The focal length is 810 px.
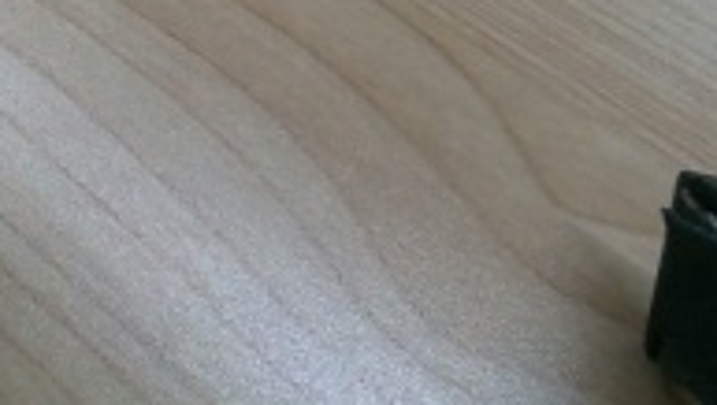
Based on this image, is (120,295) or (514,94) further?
(514,94)

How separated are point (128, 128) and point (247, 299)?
1.17 inches

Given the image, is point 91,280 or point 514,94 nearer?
point 91,280

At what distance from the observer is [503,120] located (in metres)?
0.12

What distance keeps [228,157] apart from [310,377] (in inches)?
1.24

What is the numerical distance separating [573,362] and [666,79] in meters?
0.05

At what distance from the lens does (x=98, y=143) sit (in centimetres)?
10.8

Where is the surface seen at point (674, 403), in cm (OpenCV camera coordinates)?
(3.7, 2.4, 10.6)

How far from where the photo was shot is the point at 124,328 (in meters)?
0.10

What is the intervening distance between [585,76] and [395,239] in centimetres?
3.9

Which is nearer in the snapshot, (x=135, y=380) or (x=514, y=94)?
(x=135, y=380)

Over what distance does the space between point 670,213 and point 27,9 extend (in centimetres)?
9.0

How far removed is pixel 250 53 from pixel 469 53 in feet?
0.11

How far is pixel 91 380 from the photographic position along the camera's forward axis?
3.73 inches

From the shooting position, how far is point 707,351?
8.6cm

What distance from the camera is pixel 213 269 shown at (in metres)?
0.10

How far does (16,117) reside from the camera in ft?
0.35

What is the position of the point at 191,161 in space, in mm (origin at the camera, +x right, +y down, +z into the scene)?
(-23, -6, 109)

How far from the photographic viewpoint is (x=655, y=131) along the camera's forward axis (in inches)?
4.78

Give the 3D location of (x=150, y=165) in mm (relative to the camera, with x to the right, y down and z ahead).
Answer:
(-29, -5, 107)

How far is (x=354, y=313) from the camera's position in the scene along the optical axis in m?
0.10
